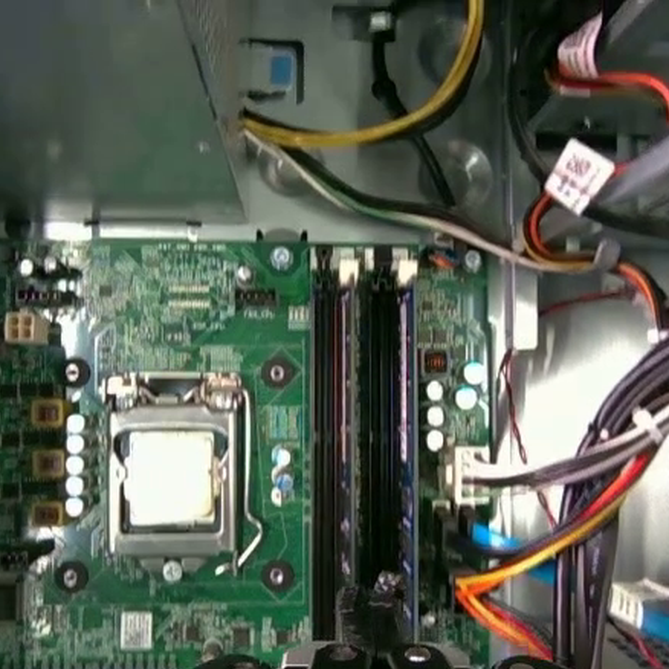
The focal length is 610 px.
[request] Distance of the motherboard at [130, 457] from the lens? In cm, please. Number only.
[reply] 22
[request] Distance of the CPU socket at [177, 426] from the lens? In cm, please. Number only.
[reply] 22
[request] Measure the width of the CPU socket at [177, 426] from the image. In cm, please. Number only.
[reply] 5
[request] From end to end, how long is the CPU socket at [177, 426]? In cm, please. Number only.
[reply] 7
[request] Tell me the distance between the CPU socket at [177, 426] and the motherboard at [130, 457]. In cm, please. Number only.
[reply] 2
